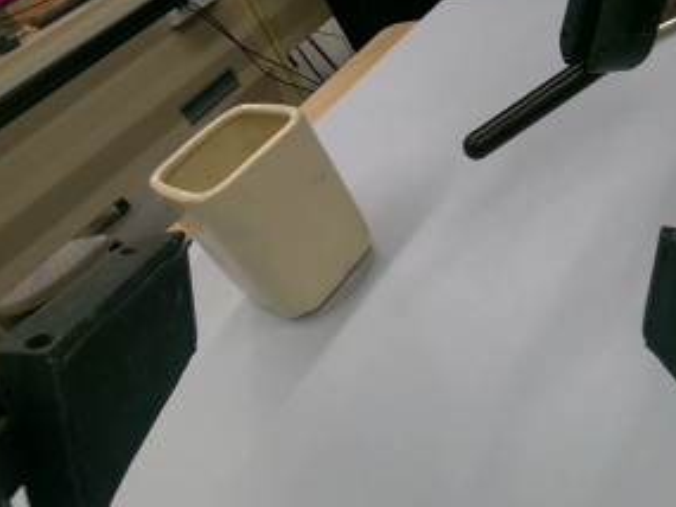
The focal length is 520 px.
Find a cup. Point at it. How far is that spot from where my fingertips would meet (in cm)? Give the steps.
Where the fingertips would meet: at (410, 256), depth ≈ 11.4 cm
Cup: at (266, 209), depth ≈ 27.2 cm
Forward = object depth − fingertip depth = 27.2 − 11.4 = 15.8 cm
Right of the fingertips ≈ -6.2 cm
Down from the fingertips ≈ -1.4 cm
Distance = √(forward² + right² + down²) = √(15.8² + (-6.2)² + (-1.4)²) = 17.0 cm
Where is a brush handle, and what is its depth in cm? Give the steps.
Location: (532, 107)
Edge pixels: (466, 152), (584, 72)
Apparent size = √((584 − 466)² + (152 − 72)²) = 143 px
Real size ≈ 5.9 cm
Depth = focal length × real size / apparent size = 520 × 5.9 / 143 = 21.5 cm
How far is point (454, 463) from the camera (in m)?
0.219
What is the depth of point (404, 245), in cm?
33.3
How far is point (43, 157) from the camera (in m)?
1.261
